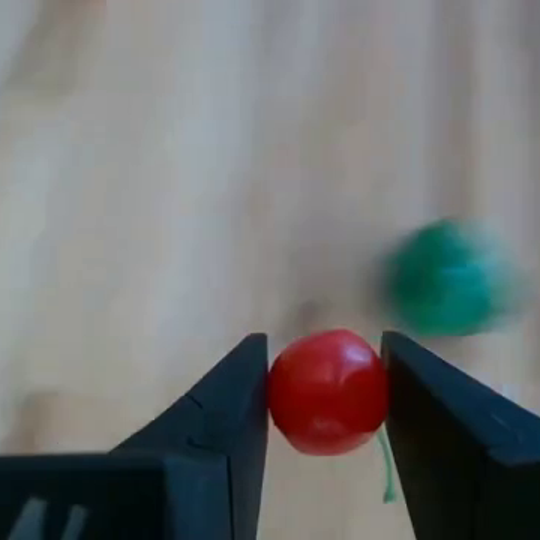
Q: What's the grasp width for the small round red toy fruit seen at <326, 375>?
A: 0.9 inches
Q: If I'm looking through this camera, how far away is the small round red toy fruit seen at <326, 375>?
A: 3.6 inches
